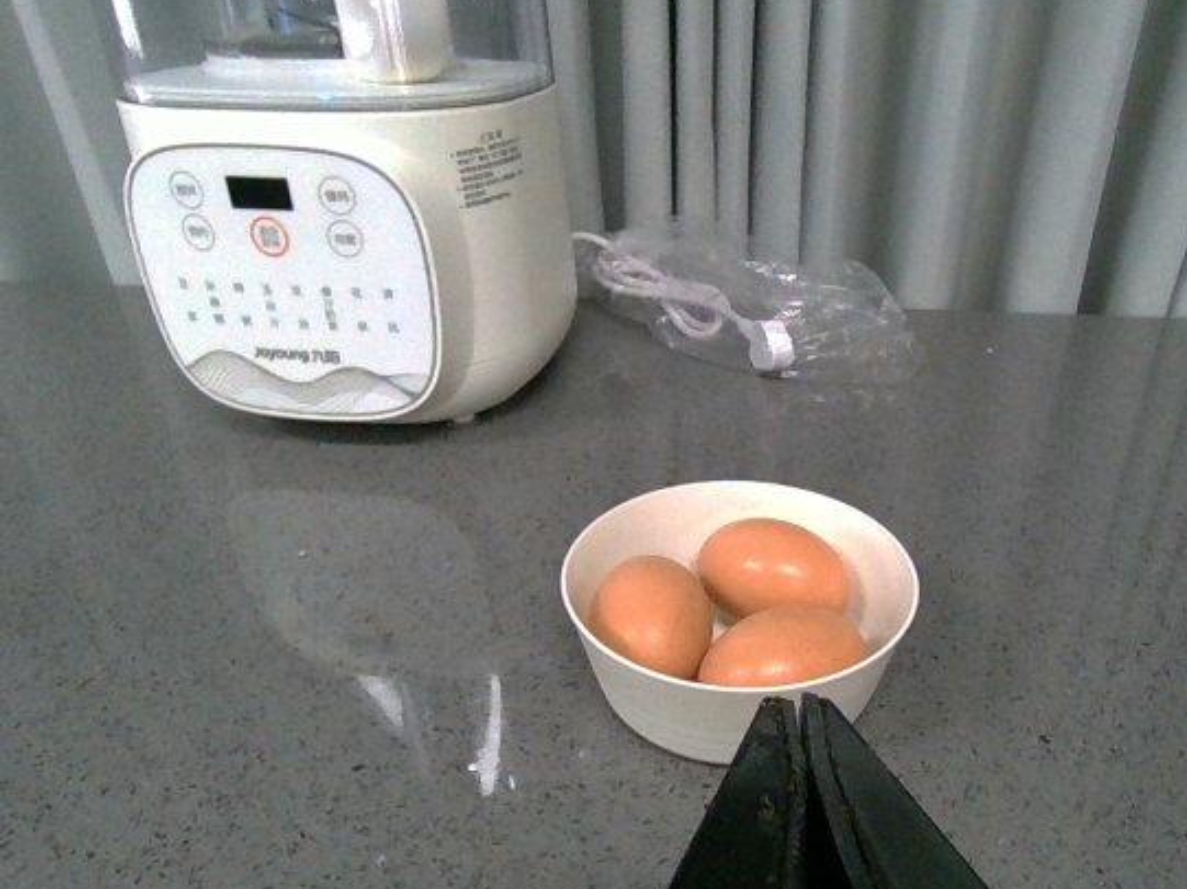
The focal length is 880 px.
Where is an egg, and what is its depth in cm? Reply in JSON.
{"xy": [762, 560], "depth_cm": 31.5}
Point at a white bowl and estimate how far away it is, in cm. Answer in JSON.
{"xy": [698, 723], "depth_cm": 26.0}
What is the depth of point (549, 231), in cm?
48.3
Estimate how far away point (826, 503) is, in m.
0.332
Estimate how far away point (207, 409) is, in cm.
50.7
